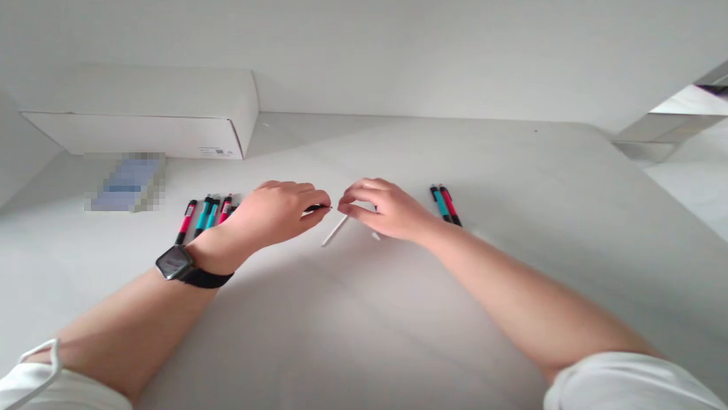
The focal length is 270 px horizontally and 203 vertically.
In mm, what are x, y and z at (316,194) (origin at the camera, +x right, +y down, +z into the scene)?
(-61, -18, 341)

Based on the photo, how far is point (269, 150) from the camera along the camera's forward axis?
54.8 cm

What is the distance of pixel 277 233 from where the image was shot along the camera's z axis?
302 mm

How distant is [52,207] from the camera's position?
0.377 m

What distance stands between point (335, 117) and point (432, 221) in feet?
1.461

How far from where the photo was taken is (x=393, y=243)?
1.428 feet

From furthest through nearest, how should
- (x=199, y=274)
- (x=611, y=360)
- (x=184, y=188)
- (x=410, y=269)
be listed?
1. (x=184, y=188)
2. (x=410, y=269)
3. (x=611, y=360)
4. (x=199, y=274)

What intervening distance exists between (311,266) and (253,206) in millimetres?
153

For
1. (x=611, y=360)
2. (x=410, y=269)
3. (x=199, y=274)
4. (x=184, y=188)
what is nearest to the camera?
(x=199, y=274)

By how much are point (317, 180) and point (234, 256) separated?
275 mm

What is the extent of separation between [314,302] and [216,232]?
0.593ft

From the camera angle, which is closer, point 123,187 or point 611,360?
point 611,360

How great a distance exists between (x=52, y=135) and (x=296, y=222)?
0.542 m

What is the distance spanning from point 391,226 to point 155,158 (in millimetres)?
452

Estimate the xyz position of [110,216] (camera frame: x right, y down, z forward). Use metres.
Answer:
(-0.416, 0.027, 0.389)

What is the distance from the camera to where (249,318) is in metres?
0.340

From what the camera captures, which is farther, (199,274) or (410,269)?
(410,269)

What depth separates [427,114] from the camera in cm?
69.2

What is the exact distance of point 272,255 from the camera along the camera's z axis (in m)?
0.398

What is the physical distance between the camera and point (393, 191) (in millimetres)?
369

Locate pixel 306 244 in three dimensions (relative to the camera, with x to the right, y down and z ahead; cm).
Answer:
(-9.0, 8.2, 41.7)

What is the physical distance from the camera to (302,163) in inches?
21.25

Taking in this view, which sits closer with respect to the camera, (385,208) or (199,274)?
(199,274)
